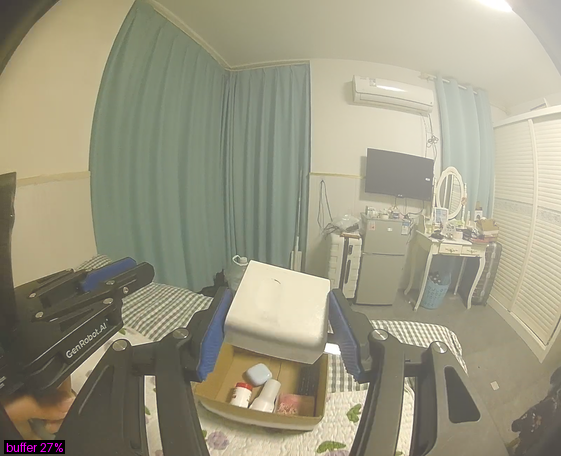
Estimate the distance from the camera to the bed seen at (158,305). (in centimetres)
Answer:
About 57.6 cm.
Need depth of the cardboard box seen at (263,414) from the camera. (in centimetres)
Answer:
That's 24.6 cm.
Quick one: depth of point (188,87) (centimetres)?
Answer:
Close to 135.0 cm.
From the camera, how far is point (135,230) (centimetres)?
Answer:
Roughly 113.4 cm from the viewpoint.
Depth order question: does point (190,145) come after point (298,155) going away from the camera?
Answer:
No.
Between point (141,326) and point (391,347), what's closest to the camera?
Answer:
Point (391,347).
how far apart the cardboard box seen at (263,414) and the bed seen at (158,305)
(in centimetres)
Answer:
48.8 cm
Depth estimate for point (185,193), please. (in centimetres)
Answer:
159.6 cm.
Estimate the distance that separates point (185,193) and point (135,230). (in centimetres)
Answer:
Looks like 57.5 cm.
